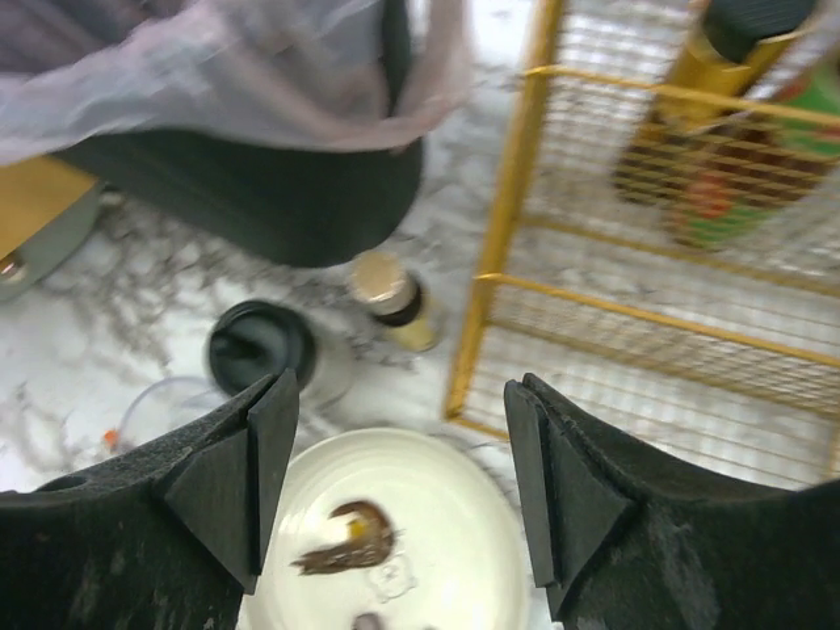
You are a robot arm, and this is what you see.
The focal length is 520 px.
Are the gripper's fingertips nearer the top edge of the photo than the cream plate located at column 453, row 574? yes
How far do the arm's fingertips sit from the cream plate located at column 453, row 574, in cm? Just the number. 27
